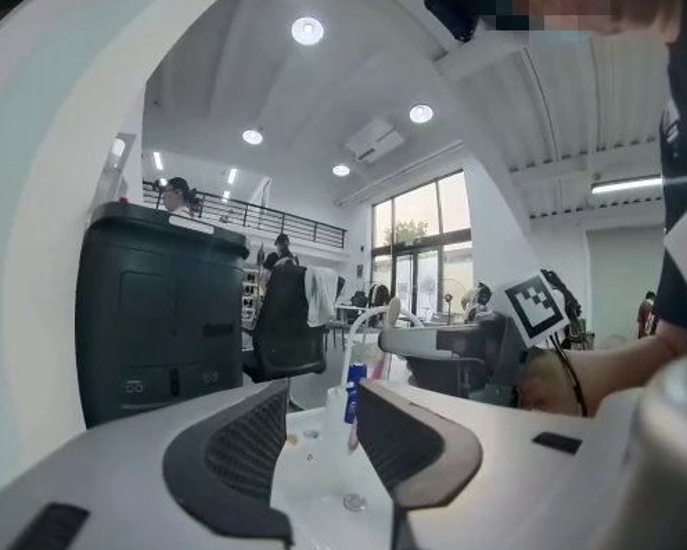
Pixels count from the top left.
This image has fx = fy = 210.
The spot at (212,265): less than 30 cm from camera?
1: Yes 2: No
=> 2
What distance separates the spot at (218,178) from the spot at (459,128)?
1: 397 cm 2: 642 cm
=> 2
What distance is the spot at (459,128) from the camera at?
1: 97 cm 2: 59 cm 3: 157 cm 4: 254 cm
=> 3
